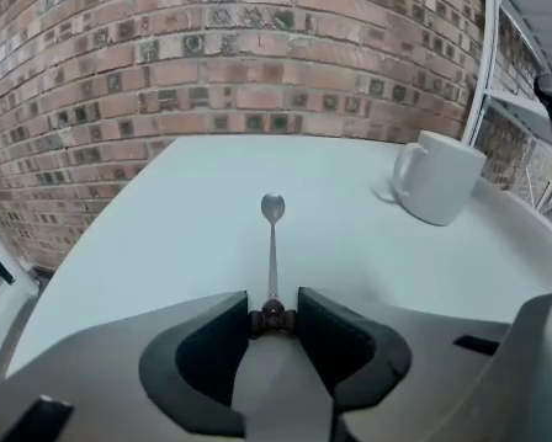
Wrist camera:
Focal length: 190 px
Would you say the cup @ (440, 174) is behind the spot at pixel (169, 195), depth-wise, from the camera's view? No.
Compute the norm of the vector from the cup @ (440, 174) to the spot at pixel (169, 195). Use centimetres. About 30.3 centimetres.
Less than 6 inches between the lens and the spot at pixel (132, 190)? No.
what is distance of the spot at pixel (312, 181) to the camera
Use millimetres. About 250 millimetres.
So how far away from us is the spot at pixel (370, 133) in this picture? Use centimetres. About 45.7 centimetres.
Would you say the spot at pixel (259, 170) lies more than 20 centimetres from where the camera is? Yes.
